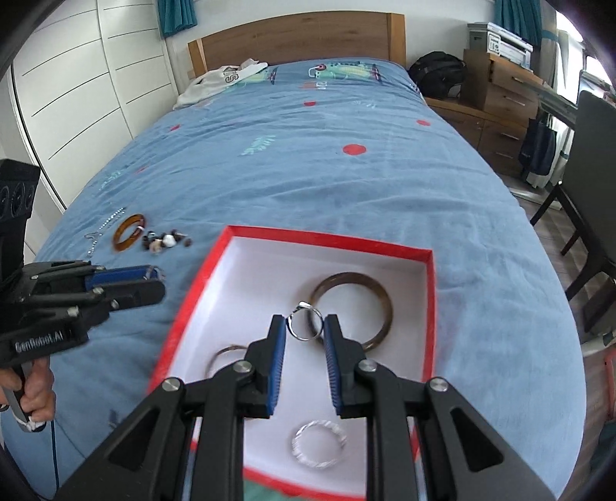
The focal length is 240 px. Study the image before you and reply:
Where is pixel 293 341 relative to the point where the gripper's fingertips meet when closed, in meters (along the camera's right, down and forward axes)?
(-0.011, 0.034, 0.067)

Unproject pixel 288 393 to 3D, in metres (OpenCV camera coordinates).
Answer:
(-0.013, 0.107, 0.168)

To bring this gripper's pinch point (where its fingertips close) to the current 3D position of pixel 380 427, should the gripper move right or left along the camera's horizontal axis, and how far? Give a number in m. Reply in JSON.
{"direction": "right", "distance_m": 0.019}

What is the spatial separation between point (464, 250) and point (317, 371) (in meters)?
0.20

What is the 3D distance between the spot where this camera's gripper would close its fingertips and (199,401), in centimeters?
7.7

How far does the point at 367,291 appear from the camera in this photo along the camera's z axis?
0.697 ft

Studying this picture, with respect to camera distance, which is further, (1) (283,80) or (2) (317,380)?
(1) (283,80)

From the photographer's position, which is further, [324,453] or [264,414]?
[324,453]

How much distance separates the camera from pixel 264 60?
1193 mm

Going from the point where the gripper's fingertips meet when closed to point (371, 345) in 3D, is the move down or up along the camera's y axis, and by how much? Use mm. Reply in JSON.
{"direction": "down", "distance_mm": 33}

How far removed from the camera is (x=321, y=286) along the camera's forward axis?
21.4cm

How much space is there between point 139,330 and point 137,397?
7.6cm

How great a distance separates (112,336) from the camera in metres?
0.21

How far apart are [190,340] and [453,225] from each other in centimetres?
31.7

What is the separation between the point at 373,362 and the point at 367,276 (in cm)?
13.8

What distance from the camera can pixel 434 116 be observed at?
0.59 meters

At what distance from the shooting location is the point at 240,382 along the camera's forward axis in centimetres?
7.0

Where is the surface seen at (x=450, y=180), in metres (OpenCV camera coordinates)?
(0.233, -0.126, 0.311)

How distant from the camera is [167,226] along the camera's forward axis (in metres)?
0.31

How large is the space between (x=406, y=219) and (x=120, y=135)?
169.9 cm

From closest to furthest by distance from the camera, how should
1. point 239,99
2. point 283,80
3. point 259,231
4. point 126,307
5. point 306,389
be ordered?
point 126,307 → point 306,389 → point 259,231 → point 239,99 → point 283,80

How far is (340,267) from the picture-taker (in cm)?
23.1

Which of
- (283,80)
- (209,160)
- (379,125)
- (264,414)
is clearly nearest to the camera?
(264,414)

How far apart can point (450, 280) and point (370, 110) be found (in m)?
0.58

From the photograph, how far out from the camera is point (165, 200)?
35.8 cm

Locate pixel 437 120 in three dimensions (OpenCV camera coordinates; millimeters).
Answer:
(410, -431, 556)

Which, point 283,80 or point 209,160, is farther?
point 283,80
